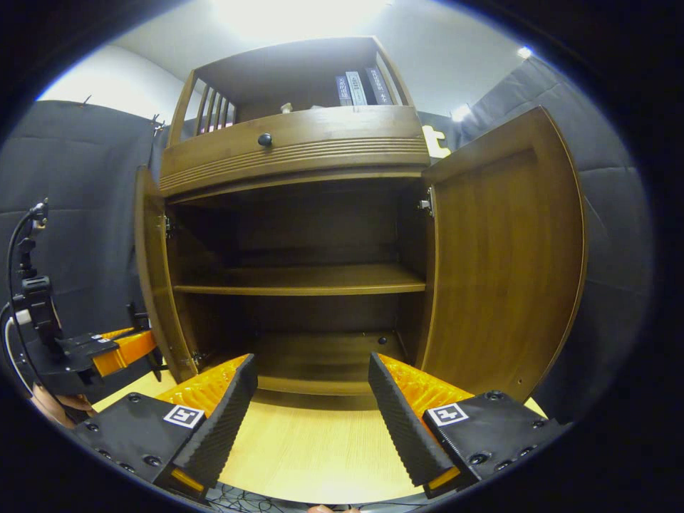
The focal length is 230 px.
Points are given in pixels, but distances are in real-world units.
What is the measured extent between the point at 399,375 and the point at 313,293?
307 millimetres

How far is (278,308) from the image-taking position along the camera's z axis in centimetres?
79.7

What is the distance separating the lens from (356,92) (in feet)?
1.490

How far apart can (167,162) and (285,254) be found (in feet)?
1.672

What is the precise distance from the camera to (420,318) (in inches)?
17.45

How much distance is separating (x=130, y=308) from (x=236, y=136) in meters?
0.434

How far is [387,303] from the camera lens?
0.764m

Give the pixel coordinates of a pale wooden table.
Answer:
(311, 457)

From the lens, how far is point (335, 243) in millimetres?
754

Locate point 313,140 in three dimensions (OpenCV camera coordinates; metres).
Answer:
(-0.043, -0.231, 0.352)

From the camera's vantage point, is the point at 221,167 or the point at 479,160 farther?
the point at 221,167

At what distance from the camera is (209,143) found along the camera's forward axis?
34.9 centimetres

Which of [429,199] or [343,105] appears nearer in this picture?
[429,199]

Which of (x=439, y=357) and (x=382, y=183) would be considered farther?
(x=382, y=183)

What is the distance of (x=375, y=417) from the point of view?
434 millimetres

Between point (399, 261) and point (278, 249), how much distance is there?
409 mm

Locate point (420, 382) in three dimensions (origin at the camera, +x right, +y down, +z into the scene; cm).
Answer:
(4.6, 7.7, 10.3)

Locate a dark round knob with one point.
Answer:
(265, 139)

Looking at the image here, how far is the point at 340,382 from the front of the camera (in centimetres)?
48.8
